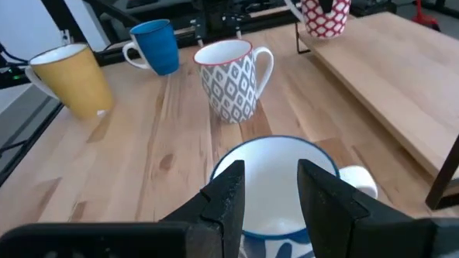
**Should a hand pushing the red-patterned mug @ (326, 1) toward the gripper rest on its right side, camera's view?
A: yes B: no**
A

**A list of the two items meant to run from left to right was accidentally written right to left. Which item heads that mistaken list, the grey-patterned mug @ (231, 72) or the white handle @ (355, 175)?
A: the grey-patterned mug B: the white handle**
B

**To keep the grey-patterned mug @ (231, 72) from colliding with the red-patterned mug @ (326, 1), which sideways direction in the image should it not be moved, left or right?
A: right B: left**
A

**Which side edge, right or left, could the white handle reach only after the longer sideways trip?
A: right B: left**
B

